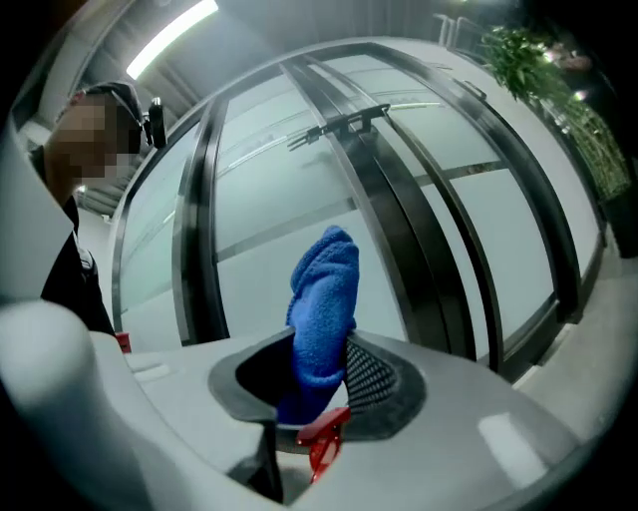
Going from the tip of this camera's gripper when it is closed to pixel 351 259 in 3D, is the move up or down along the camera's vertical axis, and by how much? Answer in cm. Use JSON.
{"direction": "up", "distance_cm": 4.9}

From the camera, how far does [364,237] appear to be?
1.441 feet

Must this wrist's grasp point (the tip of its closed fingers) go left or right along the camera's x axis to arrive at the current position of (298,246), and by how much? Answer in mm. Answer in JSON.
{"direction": "left", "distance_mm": 63}

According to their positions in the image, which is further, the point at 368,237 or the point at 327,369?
the point at 368,237

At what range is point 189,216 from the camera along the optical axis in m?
0.56

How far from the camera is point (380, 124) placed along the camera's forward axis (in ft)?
1.64

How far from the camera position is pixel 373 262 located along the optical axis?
42.0 centimetres

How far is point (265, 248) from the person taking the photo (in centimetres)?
50.0

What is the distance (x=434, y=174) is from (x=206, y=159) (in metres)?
1.14

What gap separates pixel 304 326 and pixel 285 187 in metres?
0.55

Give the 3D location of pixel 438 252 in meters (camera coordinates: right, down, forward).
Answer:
(0.344, -0.009, 0.376)

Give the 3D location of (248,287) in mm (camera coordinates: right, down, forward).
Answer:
(-249, 114, 485)

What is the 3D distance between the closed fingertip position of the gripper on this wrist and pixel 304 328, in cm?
1.3

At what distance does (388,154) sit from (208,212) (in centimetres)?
78.9

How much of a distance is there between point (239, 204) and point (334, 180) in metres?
0.40

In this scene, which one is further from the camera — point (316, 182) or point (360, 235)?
point (316, 182)

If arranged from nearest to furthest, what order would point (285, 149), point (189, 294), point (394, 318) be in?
point (394, 318) → point (189, 294) → point (285, 149)

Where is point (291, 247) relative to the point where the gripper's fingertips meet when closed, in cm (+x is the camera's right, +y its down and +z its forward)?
(-8.7, -7.9, 37.3)

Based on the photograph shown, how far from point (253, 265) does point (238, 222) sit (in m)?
0.20

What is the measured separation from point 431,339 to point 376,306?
7.55 inches

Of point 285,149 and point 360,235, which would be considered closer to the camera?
point 360,235

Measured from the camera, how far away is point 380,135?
1.595 feet

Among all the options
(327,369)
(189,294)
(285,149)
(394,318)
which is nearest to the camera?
(327,369)

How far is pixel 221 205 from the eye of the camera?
0.59 meters

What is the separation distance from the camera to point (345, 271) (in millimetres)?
104

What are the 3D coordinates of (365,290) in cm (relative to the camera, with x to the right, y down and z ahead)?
(12.6, 10.1, 40.9)

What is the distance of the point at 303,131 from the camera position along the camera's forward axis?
1.916ft
